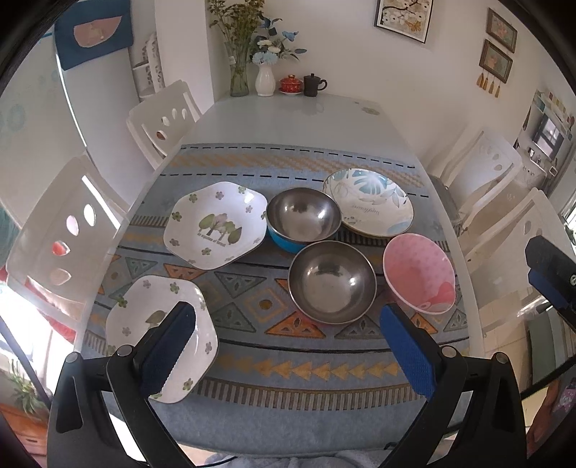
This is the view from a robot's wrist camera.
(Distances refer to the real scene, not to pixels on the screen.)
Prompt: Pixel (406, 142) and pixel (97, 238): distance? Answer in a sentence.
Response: Measured in 3D, the distance from pixel (406, 142) to pixel (97, 238) is 38.2 inches.

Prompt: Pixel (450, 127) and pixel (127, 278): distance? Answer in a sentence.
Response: Measured in 3D, the distance from pixel (450, 127) to pixel (127, 278) is 59.7 inches.

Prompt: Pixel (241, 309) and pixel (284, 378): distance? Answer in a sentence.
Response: Measured in 3D, the distance from pixel (241, 309) to pixel (284, 378) is 4.6 inches.

